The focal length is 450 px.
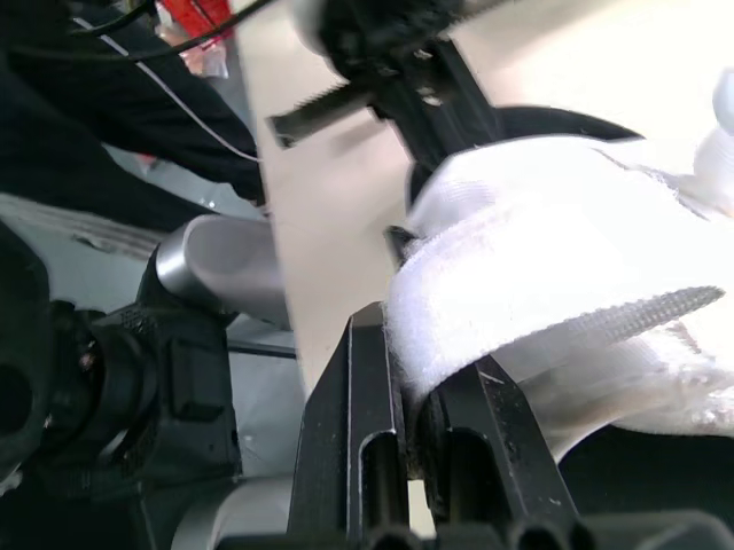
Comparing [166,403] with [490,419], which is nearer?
[490,419]

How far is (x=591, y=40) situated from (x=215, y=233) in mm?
301

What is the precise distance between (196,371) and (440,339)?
0.291 m

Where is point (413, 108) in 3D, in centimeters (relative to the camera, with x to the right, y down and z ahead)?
(1.6, -5.9, 15.6)

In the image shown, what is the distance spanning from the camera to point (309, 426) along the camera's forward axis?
0.205ft

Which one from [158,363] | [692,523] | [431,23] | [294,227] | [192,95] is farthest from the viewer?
[192,95]

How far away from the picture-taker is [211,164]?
0.836 meters

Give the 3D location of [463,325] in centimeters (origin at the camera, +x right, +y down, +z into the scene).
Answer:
(1.4, 0.7, 6.4)

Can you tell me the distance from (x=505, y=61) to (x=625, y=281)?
0.184 metres

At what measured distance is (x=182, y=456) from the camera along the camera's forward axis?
0.952 ft

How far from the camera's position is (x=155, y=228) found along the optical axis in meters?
0.755

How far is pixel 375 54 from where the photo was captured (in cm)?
14.8

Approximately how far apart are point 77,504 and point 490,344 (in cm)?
32.1

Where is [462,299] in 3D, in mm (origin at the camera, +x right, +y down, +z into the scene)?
(14, 4, 67)

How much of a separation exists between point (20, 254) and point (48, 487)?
0.156m

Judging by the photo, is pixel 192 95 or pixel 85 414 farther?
pixel 192 95

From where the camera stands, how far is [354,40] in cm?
15.1

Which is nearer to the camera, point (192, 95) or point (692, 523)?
point (692, 523)

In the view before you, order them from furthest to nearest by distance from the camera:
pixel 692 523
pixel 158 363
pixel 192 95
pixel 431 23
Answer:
pixel 192 95
pixel 158 363
pixel 431 23
pixel 692 523

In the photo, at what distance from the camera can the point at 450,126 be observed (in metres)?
0.153

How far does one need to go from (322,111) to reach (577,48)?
0.119 meters

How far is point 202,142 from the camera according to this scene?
0.805 metres

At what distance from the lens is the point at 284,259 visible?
22.7cm
